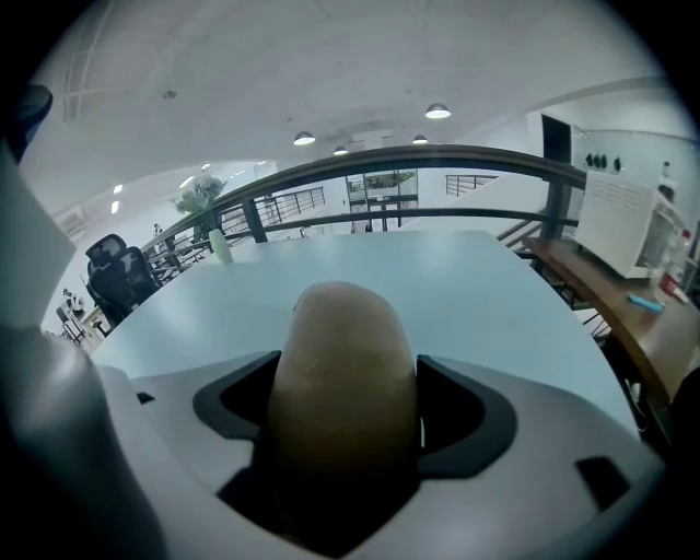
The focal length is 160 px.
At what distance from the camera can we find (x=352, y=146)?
468.5 centimetres

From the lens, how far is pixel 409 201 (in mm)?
5937

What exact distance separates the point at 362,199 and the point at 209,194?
6.727 metres

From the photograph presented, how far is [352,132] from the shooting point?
422.0 cm

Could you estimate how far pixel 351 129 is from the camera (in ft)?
13.367

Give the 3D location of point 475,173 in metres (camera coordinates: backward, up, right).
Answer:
(-3.331, 2.760, 3.281)

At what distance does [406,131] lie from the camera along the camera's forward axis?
4.027 meters

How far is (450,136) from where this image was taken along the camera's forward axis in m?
3.694

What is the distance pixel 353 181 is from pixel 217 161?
188.36 inches

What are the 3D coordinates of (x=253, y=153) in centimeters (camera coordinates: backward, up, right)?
(-318.6, 308.9, -244.2)

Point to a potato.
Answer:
[345,368]

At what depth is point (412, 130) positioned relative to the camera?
3.942m

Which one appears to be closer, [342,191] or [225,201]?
[225,201]

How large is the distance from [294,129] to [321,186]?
2843mm

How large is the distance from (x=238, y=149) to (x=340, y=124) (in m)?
2.899

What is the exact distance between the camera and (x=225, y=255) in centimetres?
49.1

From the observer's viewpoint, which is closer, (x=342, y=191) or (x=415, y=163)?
(x=415, y=163)
